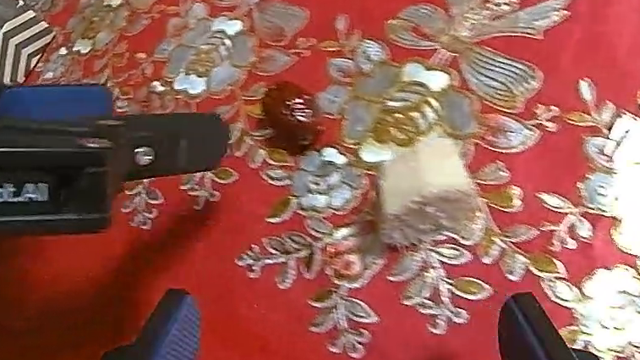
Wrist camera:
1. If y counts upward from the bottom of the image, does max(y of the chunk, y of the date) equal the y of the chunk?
No
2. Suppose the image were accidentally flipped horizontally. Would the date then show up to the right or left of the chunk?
Right
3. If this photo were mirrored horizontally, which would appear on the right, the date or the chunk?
The date
